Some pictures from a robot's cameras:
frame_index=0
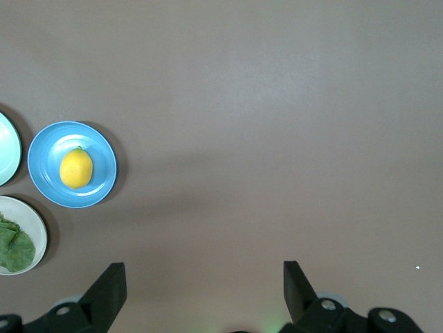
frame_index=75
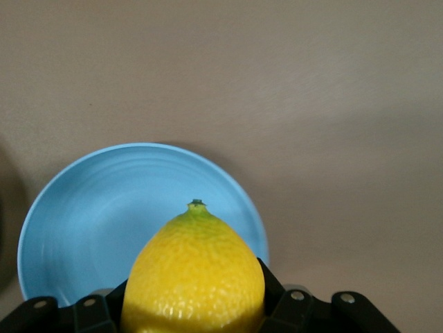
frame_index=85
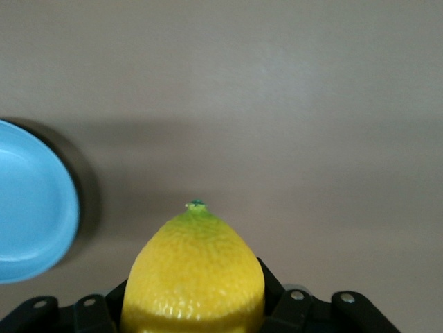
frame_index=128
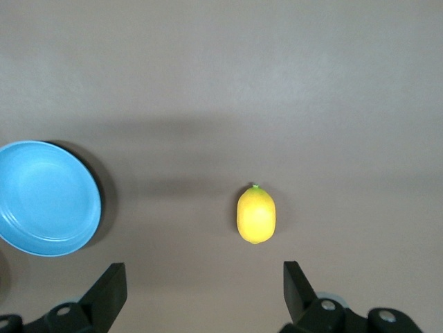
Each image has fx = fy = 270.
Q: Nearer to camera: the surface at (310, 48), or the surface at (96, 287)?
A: surface at (96, 287)
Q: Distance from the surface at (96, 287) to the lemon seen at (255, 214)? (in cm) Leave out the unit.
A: 28.3
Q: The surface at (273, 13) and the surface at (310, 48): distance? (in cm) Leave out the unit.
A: 7.3
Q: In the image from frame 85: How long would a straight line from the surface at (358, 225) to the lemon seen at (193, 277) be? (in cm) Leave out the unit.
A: 33.5
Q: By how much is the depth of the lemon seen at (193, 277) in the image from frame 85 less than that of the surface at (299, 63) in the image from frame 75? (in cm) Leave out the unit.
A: 13.5
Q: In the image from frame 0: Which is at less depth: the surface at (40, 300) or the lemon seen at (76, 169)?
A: lemon seen at (76, 169)
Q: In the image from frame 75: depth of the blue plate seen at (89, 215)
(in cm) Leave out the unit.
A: 21.7
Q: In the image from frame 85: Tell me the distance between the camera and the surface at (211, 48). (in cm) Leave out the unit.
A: 30.0
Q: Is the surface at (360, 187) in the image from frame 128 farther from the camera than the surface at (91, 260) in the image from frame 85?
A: Yes
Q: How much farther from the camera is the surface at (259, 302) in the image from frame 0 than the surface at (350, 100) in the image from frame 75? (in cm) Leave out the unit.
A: 44.9
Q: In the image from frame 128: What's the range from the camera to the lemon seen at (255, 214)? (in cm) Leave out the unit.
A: 38.3
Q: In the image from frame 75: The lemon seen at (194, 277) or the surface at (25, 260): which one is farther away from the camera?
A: surface at (25, 260)
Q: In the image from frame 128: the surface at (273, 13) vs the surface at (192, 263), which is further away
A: surface at (192, 263)
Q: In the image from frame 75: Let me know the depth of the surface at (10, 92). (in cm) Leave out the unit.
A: 21.1
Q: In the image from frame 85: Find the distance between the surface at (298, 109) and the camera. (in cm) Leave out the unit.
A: 32.3
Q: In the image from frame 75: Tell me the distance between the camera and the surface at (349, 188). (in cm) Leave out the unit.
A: 24.3
